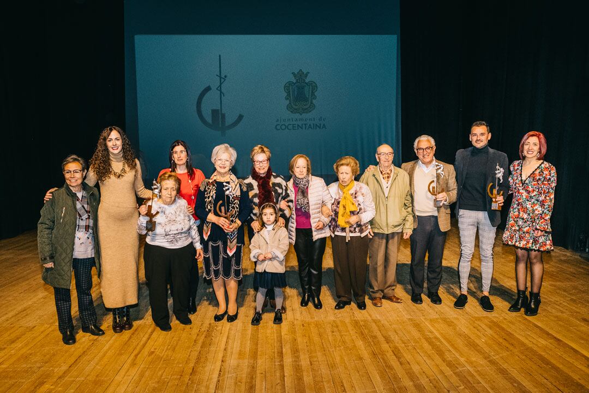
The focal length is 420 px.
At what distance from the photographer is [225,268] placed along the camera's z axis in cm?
331

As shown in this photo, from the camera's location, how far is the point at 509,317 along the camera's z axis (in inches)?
134

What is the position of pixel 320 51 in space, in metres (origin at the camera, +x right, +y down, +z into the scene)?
(0.47, -2.57, 7.42)

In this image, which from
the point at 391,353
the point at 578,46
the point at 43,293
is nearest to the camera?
the point at 391,353

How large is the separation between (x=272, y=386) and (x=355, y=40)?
6386mm

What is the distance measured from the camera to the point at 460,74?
8031 millimetres

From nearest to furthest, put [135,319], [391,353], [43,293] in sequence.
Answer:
[391,353], [135,319], [43,293]

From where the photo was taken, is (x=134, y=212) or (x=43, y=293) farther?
(x=43, y=293)

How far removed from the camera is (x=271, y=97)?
7.47 m

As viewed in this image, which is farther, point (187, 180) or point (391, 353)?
point (187, 180)

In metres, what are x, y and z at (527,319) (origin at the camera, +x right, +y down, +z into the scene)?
(1.88, 0.99, 3.37)

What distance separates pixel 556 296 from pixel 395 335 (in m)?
1.85

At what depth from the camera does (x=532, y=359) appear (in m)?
2.75

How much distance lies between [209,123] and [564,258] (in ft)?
18.9

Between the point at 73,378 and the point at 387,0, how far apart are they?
730cm

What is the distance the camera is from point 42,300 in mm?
3953

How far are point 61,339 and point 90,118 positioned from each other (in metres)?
5.47

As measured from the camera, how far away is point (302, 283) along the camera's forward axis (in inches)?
147

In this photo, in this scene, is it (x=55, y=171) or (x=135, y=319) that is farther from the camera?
(x=55, y=171)

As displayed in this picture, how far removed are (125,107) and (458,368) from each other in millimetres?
6956

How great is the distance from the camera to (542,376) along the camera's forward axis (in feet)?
8.38

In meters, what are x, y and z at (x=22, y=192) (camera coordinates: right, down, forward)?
(-4.65, -0.06, 7.17)

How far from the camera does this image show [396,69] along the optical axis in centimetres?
770
